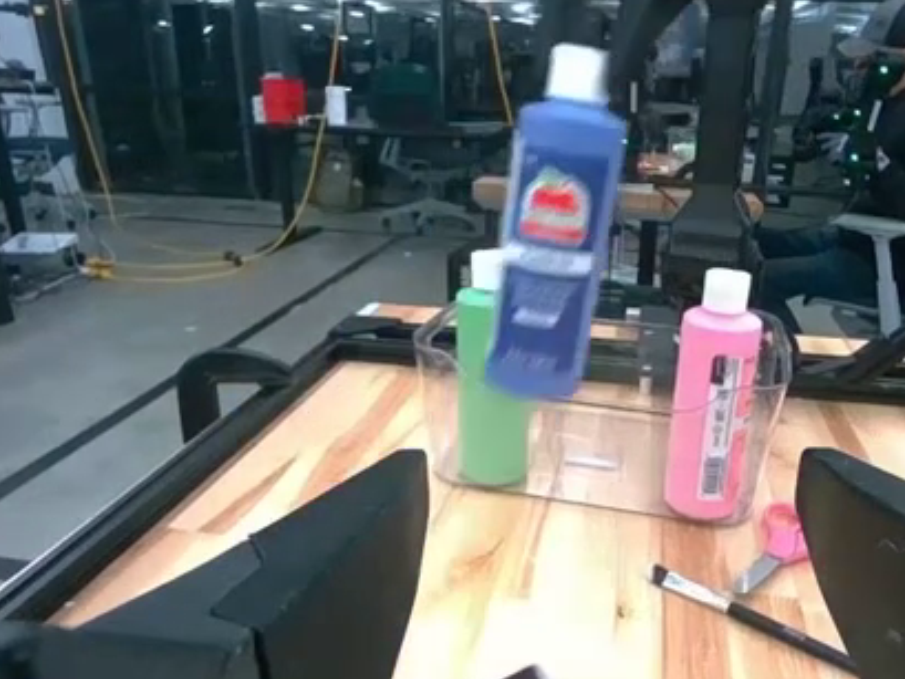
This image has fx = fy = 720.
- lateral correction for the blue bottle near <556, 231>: Left.
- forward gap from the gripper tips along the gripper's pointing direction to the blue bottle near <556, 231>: 23.8 cm.
